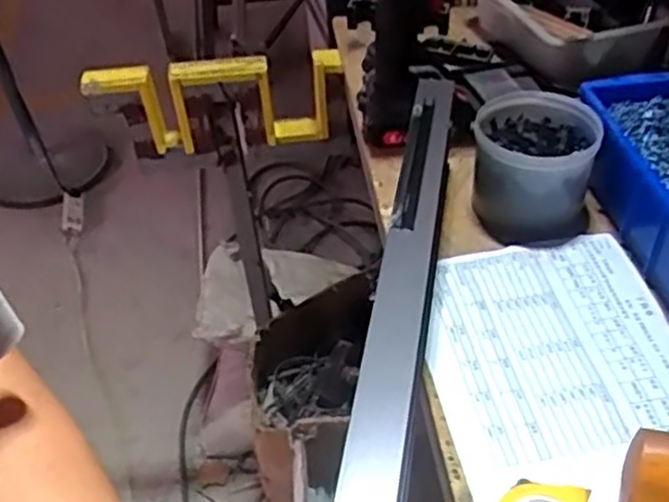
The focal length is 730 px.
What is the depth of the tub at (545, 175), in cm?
69.9
